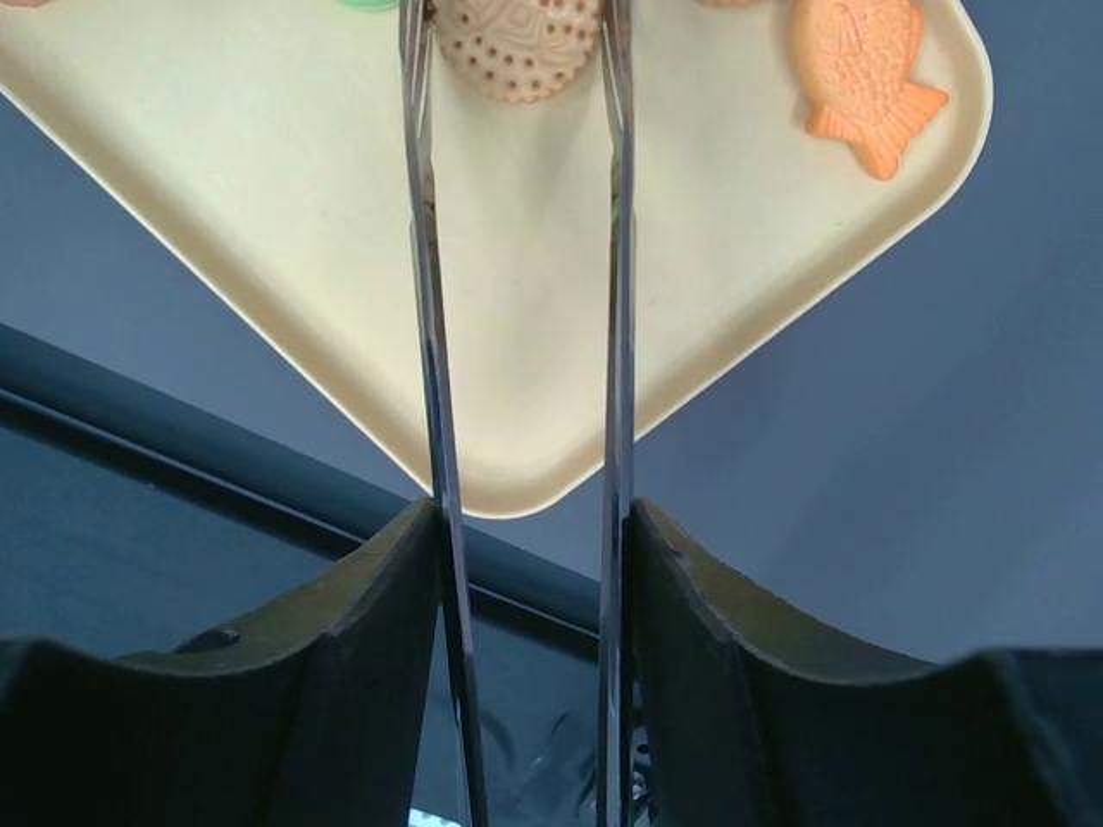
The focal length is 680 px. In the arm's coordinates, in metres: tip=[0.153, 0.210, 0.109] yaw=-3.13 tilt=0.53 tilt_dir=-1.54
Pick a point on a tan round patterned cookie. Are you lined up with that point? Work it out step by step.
Tan round patterned cookie: pixel (519, 50)
Where the gripper would land: (541, 381)
Offset right in the image ≈ -0.007 m
Offset up in the image ≈ 0.103 m
Image right, in the arm's axes = (cos(yaw), sin(yaw)) = (cos(-3.13), sin(-3.13)) = (-1.000, -0.012)
Image up, in the arm's axes = (-sin(yaw), cos(yaw)) = (0.012, -1.000)
Move = offset right · image right + offset up · image up = -0.007 · (-1.000, -0.012) + 0.103 · (0.012, -1.000) = (0.008, -0.103) m
New position = tip + move = (0.153, 0.210) + (0.008, -0.103) = (0.161, 0.107) m
Distance to move = √(0.008² + (-0.103)²) = 0.103 m
Lined up (within 0.02 m)? 0.103 ≥ 0.02, so no
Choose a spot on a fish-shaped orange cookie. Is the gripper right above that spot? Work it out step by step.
Fish-shaped orange cookie: pixel (855, 47)
Where the gripper would land: (541, 381)
Offset right in the image ≈ 0.086 m
Offset up in the image ≈ 0.105 m
Image right, in the arm's axes = (cos(yaw), sin(yaw)) = (cos(-3.13), sin(-3.13)) = (-1.000, -0.012)
Image up, in the arm's axes = (-sin(yaw), cos(yaw)) = (0.012, -1.000)
Move = offset right · image right + offset up · image up = 0.086 · (-1.000, -0.012) + 0.105 · (0.012, -1.000) = (-0.085, -0.106) m
New position = tip + move = (0.153, 0.210) + (-0.085, -0.106) = (0.068, 0.104) m
Distance to move = √((-0.085)² + (-0.106)²) = 0.136 m
Lined up (within 0.02 m)? 0.136 ≥ 0.02, so no
